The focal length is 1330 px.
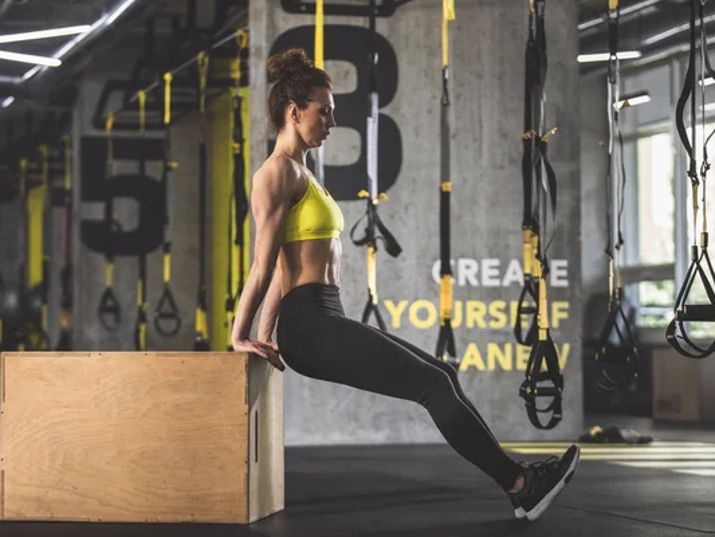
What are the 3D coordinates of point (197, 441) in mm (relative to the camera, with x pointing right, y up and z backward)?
(-500, -540, -4158)

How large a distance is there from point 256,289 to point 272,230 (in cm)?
19

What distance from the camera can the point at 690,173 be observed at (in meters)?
4.40

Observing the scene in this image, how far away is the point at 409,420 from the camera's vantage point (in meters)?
7.59

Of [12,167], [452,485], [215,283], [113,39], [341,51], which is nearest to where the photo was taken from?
[452,485]

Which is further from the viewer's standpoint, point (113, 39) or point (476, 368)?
point (113, 39)

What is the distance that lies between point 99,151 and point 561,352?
7.99 meters

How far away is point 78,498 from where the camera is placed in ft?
13.8

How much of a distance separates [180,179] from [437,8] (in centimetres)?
786

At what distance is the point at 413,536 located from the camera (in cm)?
383

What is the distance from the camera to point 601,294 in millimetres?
14895

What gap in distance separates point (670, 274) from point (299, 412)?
25.5 feet

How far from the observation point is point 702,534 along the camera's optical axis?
3.80 meters

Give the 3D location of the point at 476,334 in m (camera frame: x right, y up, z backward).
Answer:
(0.70, -0.39, -7.76)

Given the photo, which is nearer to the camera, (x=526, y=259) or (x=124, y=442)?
(x=124, y=442)

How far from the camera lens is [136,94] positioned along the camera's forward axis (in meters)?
13.1

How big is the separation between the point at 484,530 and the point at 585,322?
11.0 m

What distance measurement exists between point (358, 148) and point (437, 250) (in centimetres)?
76

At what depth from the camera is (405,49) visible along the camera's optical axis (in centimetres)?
780

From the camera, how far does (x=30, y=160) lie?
17.7 meters

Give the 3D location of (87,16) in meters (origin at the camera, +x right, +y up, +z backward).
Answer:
(-2.14, 1.99, -10.51)

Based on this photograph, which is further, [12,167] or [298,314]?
[12,167]

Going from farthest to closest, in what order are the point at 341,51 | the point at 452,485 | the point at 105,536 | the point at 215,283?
the point at 215,283, the point at 341,51, the point at 452,485, the point at 105,536
